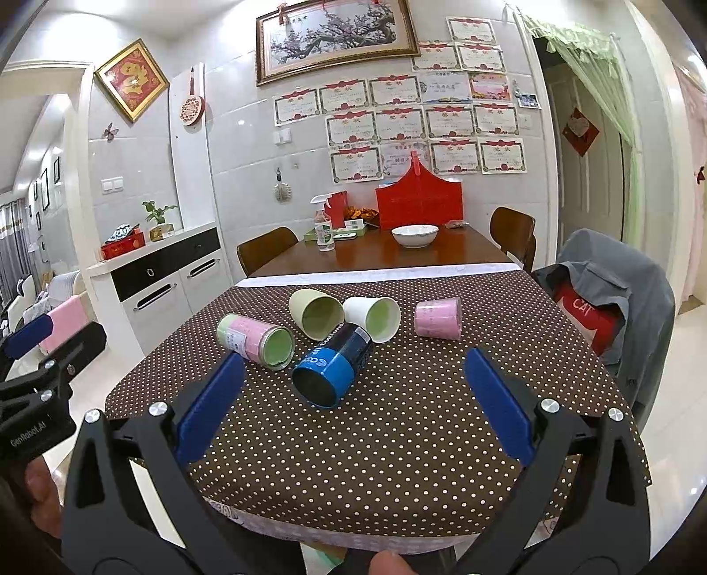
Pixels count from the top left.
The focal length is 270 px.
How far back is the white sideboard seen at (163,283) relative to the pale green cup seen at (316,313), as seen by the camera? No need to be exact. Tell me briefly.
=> The white sideboard seen at (163,283) is 72 cm farther back.
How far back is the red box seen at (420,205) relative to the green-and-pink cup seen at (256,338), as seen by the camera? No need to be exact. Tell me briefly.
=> The red box seen at (420,205) is 87 cm farther back.
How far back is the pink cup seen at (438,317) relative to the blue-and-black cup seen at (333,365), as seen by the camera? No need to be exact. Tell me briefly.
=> The pink cup seen at (438,317) is 9 cm farther back.
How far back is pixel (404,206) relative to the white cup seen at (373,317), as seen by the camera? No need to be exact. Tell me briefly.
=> Pixel (404,206) is 83 cm farther back.
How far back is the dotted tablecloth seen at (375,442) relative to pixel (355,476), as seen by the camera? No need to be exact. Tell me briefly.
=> The dotted tablecloth seen at (375,442) is 4 cm farther back.
